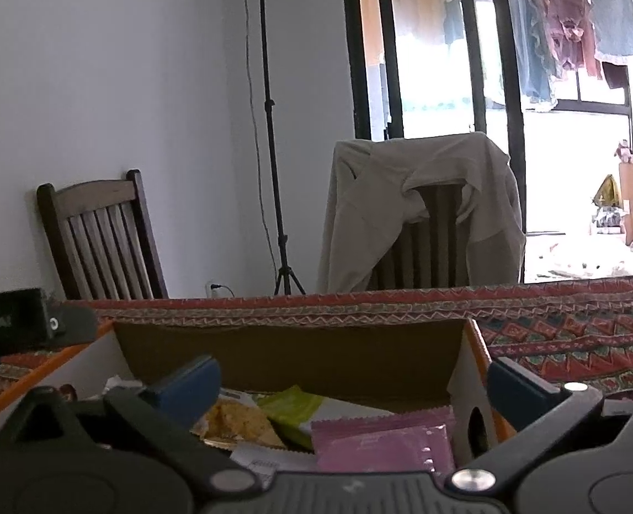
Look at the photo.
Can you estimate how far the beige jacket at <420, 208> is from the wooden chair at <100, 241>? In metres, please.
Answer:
0.839
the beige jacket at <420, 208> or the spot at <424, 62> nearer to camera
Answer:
beige jacket at <420, 208>
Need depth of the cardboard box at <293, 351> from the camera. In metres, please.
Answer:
0.324
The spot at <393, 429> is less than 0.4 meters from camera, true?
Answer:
yep
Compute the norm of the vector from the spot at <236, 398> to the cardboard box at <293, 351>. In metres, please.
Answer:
0.062
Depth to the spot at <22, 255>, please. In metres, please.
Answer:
0.725
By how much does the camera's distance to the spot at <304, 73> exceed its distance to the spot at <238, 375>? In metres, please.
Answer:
1.427
